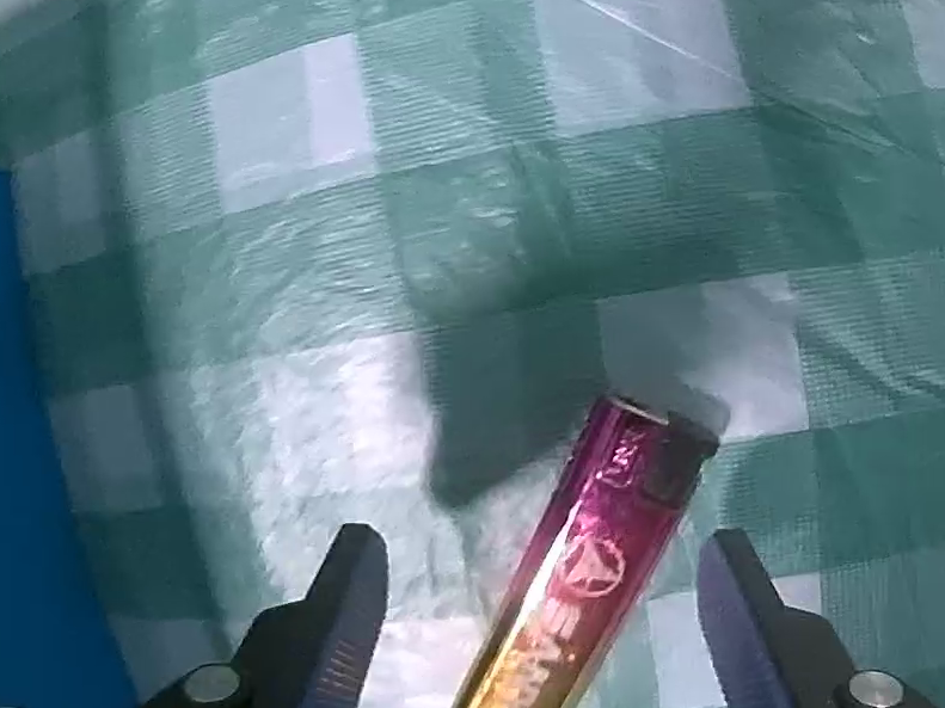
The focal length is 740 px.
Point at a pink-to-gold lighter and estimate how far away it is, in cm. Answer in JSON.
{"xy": [584, 580], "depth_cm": 12.9}
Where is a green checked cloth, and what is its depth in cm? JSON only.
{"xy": [925, 186], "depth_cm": 11.8}
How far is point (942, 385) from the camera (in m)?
0.12
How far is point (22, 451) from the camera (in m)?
0.14
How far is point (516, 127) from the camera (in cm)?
12.7
